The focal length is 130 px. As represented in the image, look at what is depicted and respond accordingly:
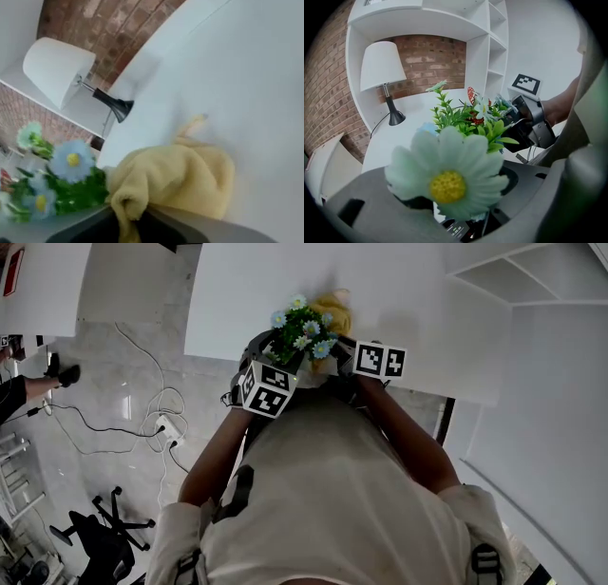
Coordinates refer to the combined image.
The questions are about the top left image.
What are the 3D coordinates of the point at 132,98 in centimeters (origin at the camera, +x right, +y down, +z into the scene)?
(-7.5, -9.0, 50.4)

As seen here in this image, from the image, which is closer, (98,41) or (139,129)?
(139,129)

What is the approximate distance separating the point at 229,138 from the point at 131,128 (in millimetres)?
264

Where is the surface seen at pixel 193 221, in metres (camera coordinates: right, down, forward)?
(0.027, 0.058, 0.065)

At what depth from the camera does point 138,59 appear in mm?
489

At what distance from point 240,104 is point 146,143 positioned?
174mm

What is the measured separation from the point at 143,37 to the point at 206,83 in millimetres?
412

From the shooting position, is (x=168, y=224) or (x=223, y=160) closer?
(x=168, y=224)

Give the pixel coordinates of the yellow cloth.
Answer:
[181, 173]

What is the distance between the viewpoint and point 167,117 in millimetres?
251

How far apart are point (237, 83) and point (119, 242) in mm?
222

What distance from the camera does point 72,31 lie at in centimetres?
46.1

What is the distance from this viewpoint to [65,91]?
0.984 ft

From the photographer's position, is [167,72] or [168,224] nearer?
[168,224]

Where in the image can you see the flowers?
[56, 178]

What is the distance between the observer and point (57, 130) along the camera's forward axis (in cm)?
108.4

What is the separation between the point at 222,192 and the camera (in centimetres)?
11.4

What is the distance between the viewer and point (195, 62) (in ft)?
0.906

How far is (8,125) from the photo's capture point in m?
1.128
